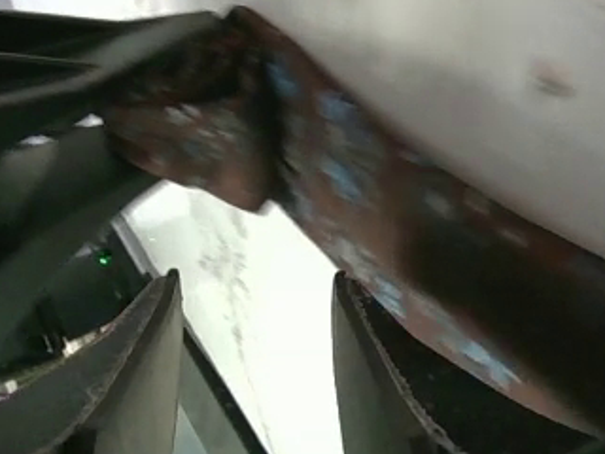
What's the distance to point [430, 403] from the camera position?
0.085 meters
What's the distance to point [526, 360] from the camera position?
0.134 meters
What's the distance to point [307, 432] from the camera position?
0.313 meters
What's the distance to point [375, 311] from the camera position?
0.121 meters
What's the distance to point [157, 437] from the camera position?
0.113 meters
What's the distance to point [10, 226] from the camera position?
0.194 meters
